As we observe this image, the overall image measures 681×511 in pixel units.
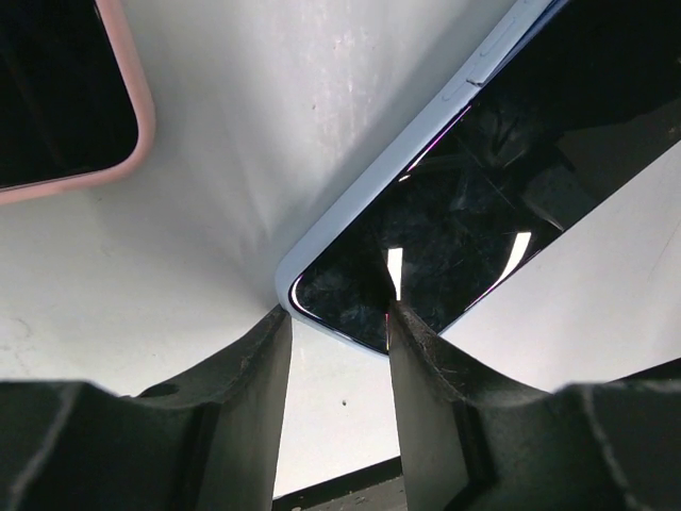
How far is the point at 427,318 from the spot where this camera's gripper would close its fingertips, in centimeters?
3.6

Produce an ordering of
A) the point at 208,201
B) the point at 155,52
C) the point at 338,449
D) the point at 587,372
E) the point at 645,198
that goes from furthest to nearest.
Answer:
the point at 587,372
the point at 338,449
the point at 645,198
the point at 208,201
the point at 155,52

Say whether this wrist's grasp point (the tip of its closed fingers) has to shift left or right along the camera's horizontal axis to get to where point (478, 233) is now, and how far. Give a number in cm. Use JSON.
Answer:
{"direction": "right", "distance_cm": 4.8}

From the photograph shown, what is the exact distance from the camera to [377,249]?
0.13 meters

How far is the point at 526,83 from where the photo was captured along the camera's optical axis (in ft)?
0.37

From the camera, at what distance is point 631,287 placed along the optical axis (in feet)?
0.71

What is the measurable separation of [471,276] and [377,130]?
0.218 ft

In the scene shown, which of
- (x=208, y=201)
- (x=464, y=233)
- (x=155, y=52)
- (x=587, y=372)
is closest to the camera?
(x=155, y=52)

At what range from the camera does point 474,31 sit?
0.11 meters

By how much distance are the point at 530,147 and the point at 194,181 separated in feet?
0.33

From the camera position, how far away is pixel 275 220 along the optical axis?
0.422ft

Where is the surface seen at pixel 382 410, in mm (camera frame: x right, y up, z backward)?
(19, -77, -211)

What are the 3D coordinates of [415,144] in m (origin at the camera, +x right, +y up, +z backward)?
(0.020, 0.033, -0.119)

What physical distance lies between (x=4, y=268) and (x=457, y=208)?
0.432 feet

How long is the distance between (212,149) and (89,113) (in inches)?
1.17

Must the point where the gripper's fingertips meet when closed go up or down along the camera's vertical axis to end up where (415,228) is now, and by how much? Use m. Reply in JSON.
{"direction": "up", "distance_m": 0.027}

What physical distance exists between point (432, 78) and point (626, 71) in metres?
0.06

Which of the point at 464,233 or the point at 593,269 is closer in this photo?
the point at 464,233

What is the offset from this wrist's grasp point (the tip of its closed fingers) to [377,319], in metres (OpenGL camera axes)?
(0.014, -0.005, -0.004)

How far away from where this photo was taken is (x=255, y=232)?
5.07 inches

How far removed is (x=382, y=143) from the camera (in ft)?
0.41

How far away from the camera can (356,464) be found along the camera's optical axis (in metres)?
0.23

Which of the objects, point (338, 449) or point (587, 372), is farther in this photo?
point (587, 372)

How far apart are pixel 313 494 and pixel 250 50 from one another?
0.23 metres

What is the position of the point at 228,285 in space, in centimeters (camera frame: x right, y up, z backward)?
(-3.8, -0.9, -13.7)

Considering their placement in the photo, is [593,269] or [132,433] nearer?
[132,433]

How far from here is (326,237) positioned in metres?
0.13
